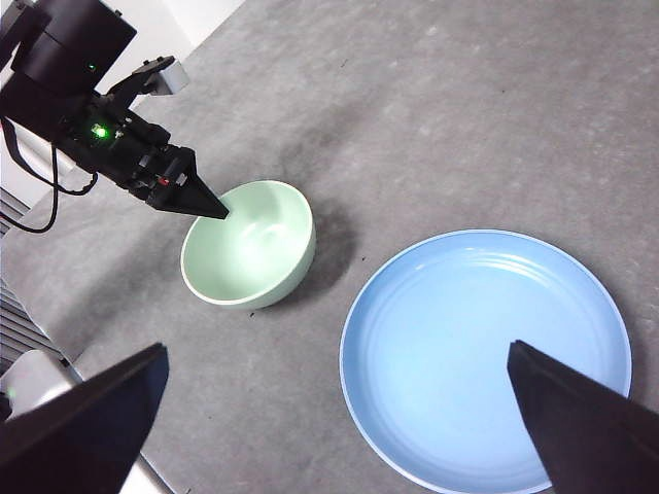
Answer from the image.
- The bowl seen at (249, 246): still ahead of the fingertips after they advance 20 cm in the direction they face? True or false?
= True.
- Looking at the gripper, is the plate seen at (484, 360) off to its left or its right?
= right
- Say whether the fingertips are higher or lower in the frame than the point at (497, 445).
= Higher.
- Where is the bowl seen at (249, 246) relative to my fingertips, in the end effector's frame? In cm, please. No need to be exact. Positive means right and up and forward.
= (-9, -11, 35)
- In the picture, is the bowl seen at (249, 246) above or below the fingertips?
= Above.
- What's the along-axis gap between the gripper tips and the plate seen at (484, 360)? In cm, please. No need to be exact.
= 19
